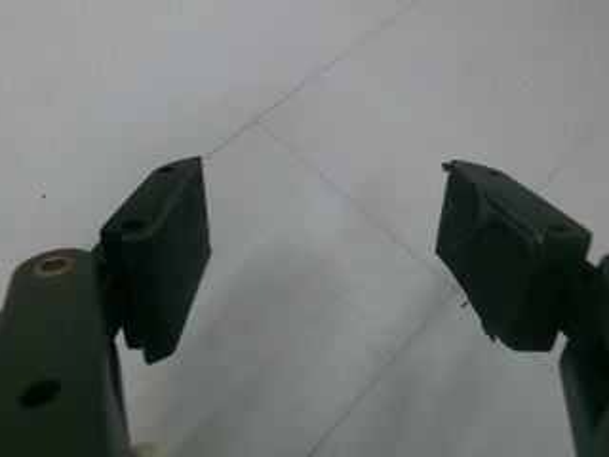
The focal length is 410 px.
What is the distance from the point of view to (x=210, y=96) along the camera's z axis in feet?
0.535

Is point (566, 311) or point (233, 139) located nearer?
point (566, 311)

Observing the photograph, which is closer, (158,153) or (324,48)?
(158,153)

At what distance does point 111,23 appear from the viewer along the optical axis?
18.0 centimetres

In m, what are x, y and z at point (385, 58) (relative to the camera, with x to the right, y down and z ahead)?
(0.034, -0.072, 0.174)

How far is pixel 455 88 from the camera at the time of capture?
0.167 meters

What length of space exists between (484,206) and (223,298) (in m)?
0.079

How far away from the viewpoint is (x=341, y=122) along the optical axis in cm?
15.9

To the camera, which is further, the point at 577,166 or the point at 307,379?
the point at 577,166

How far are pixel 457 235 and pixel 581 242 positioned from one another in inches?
1.20

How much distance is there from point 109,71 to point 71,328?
0.140m

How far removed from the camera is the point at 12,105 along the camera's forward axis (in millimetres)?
159

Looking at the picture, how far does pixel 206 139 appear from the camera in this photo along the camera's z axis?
154 millimetres

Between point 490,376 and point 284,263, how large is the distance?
0.069m

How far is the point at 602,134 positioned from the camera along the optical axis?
159mm

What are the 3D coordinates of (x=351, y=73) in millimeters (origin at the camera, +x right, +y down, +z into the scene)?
(19, -64, 170)

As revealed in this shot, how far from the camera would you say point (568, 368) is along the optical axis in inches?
2.90

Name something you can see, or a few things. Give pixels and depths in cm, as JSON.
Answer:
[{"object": "table", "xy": [37, 94], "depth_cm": 16.2}]
